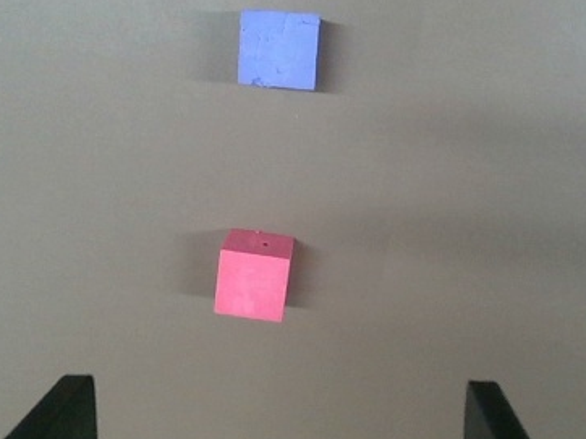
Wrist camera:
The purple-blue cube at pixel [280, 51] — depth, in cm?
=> 49.7 cm
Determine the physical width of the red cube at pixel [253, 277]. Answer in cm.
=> 6.3 cm
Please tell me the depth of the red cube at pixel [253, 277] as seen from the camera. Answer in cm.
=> 54.0 cm
